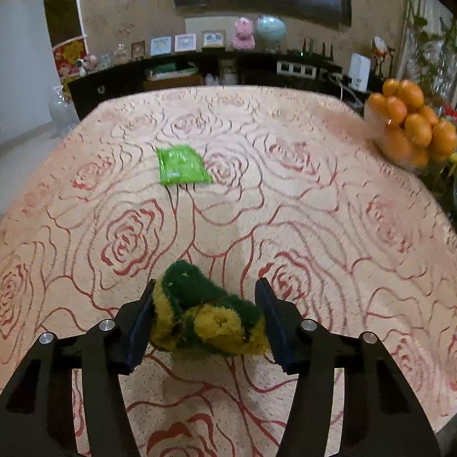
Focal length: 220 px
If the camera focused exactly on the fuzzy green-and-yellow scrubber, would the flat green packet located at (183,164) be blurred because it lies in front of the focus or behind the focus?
behind the focus
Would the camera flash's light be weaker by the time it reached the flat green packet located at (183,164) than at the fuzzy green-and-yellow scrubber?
yes
